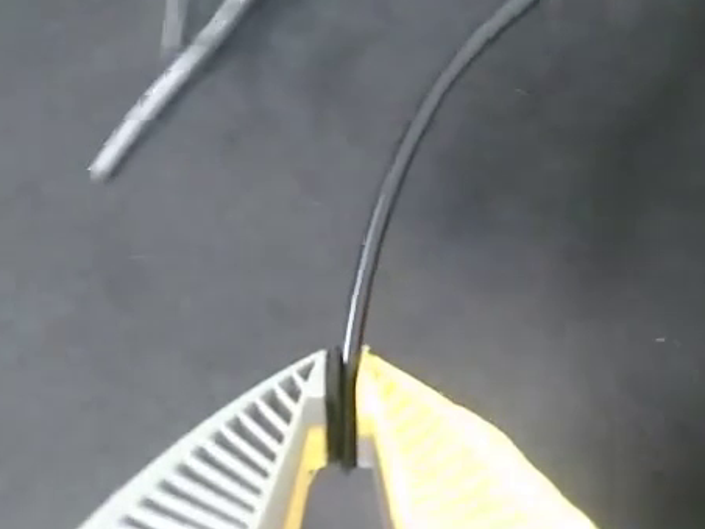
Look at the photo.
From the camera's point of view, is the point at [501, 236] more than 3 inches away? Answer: yes
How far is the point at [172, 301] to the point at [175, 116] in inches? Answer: 2.0 inches
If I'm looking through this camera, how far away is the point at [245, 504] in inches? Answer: 3.6 inches
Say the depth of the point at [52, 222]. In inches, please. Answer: 7.9 inches
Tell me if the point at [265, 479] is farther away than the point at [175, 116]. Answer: no
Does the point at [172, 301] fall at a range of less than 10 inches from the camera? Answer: yes
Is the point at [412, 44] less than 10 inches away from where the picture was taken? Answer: yes
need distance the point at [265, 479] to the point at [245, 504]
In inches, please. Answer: 0.2 inches
